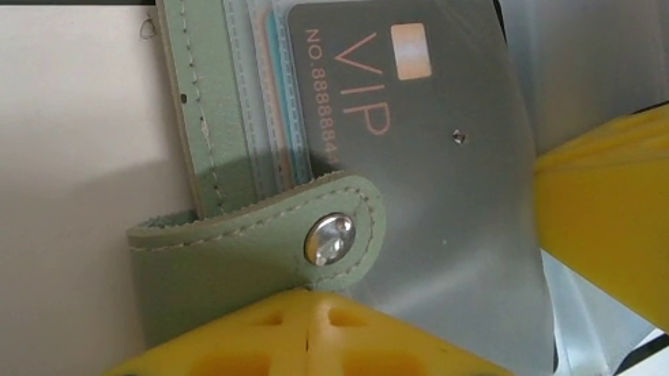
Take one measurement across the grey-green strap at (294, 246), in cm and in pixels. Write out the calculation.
True span ≈ 4.2 cm
Opposite edges: (136, 287), (383, 224)
Span in pixels = √((383 − 136)² + (287 − 224)²) = 255 px
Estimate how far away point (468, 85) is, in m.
0.11
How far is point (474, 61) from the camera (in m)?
0.12
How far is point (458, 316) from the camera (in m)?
0.11
